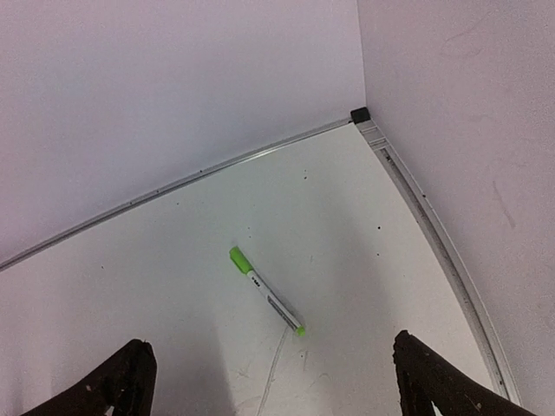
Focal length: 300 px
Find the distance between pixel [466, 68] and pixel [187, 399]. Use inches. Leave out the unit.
17.1
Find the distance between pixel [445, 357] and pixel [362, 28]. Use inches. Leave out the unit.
16.6
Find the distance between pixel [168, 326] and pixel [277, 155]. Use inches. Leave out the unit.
11.5
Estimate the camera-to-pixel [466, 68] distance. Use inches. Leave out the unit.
7.6
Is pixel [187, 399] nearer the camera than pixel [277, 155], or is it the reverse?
pixel [187, 399]
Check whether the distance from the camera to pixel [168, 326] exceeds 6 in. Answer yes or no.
yes
